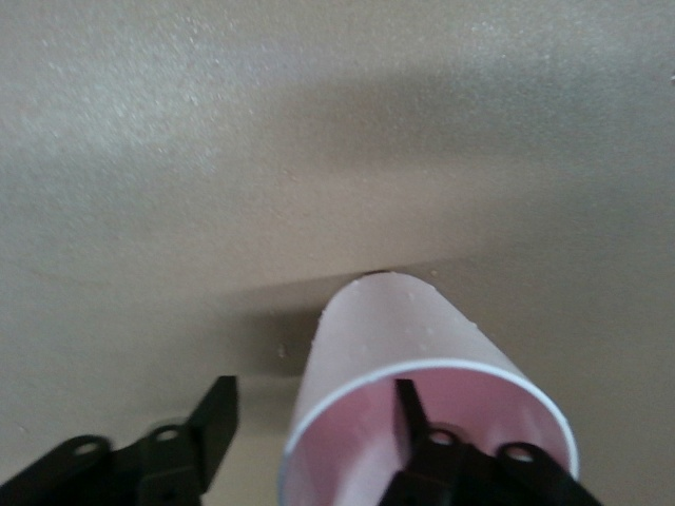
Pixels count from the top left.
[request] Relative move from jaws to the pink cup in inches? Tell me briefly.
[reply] It needs 0.9 in right, 1.8 in up and 1.8 in back.
